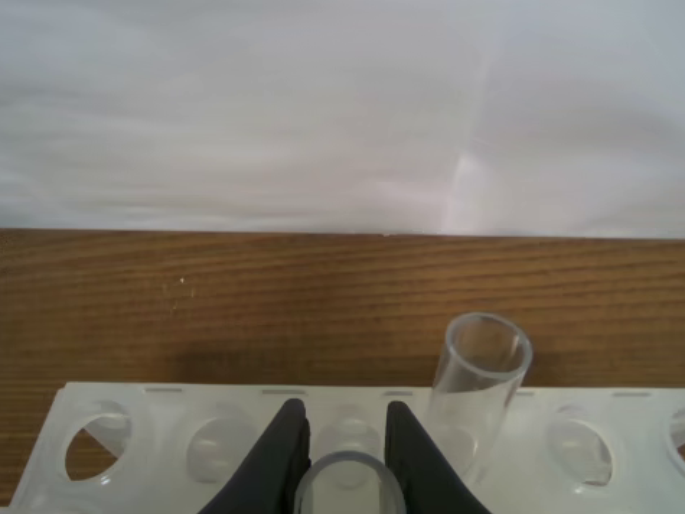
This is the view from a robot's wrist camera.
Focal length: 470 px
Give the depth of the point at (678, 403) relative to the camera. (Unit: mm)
About 123 millimeters.
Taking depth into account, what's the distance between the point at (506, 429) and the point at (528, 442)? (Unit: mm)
About 6 millimeters, straight-line.
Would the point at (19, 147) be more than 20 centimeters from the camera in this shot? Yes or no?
yes
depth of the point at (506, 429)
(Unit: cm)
Its depth is about 11.6 centimeters.
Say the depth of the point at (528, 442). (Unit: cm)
Around 11.5 centimeters.
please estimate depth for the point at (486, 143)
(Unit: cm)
Depth: 24.1 centimeters.
